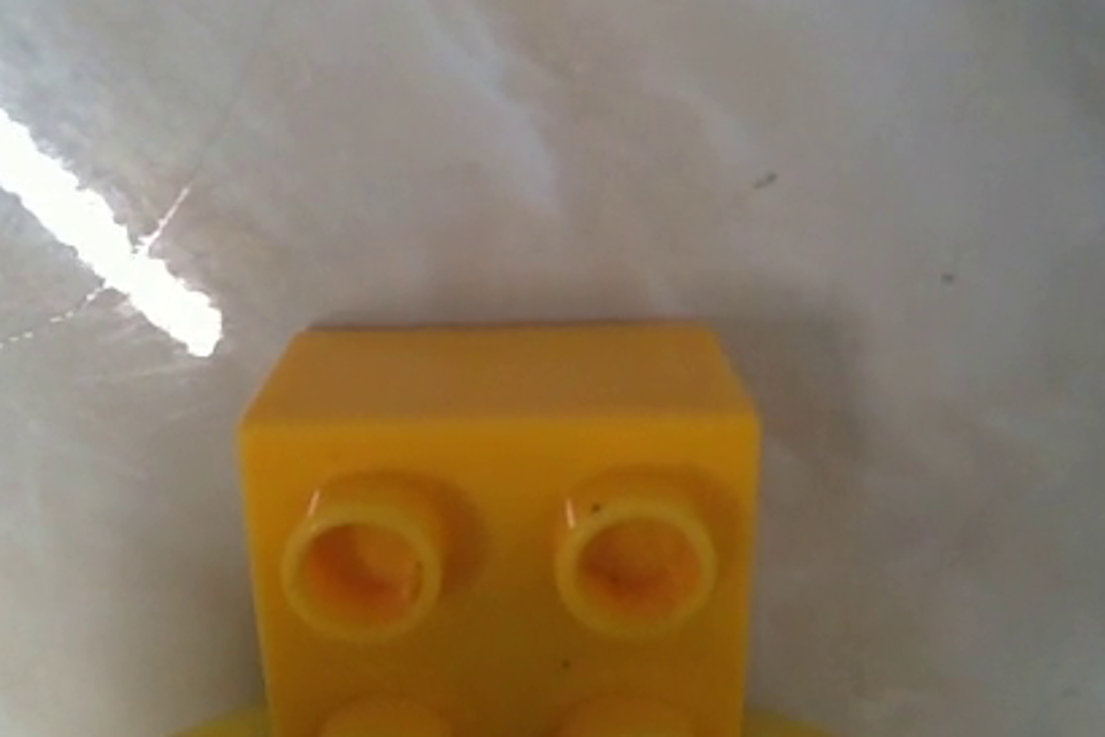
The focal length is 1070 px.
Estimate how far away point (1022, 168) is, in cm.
7.7
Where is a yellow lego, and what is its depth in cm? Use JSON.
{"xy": [501, 514], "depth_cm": 6.6}
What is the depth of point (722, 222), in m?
0.08
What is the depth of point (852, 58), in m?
0.07
